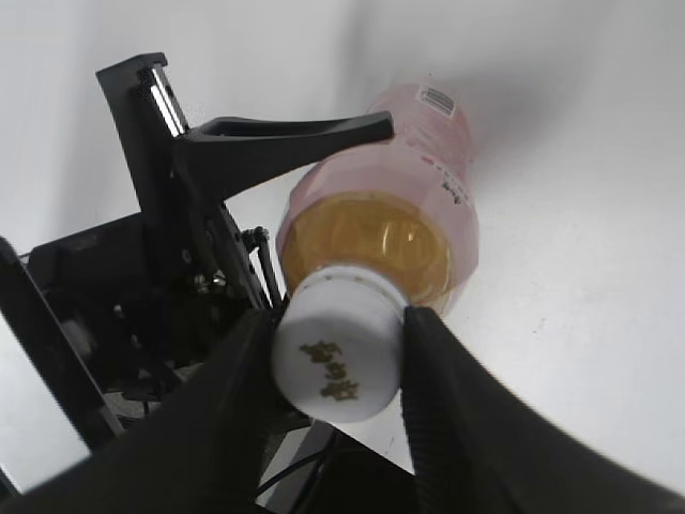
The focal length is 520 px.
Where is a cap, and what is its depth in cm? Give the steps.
Pixel: (336, 356)
Edge pixels: (332, 421), (344, 265)
Span in the image = √((344 - 332)² + (421 - 265)²) = 156 px
Actual span ≈ 3.4 cm
Depth = focal length × actual span / span in the image = 520 × 3.4 / 156 = 11.3 cm
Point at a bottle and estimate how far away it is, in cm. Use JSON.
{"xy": [377, 240], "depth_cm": 14.3}
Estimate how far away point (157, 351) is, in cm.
19.1
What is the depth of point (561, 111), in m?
0.276
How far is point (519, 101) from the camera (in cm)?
28.4
